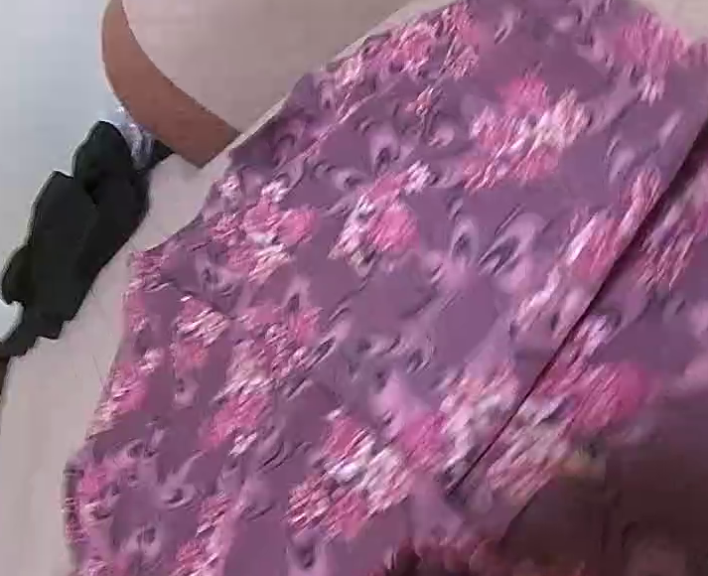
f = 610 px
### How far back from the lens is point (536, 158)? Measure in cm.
22.8 centimeters

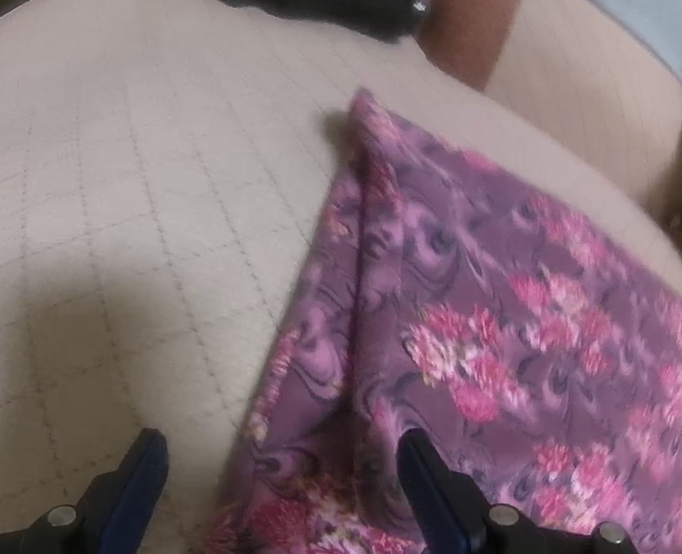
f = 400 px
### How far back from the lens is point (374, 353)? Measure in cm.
17.1 centimeters

